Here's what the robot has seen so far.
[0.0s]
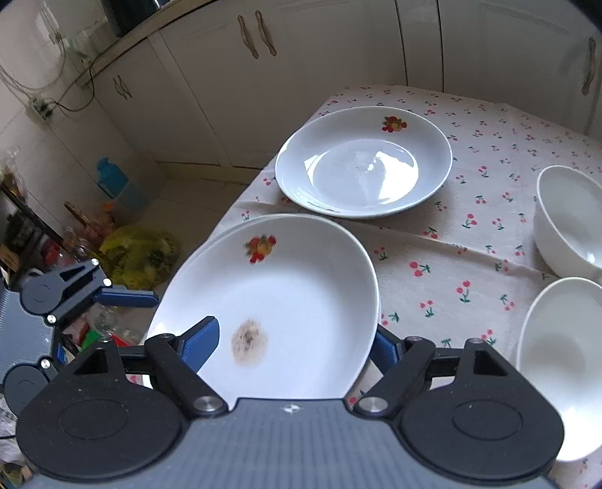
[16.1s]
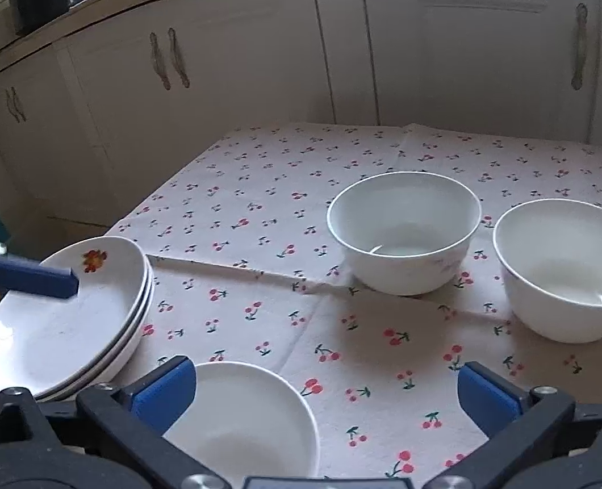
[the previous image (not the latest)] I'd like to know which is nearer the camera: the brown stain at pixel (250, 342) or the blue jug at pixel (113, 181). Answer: the brown stain
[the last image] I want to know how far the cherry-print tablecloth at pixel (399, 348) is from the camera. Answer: 25.8 cm
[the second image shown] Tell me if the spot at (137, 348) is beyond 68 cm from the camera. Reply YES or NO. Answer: NO
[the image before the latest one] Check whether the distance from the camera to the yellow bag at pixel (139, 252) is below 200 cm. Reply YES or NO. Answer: YES
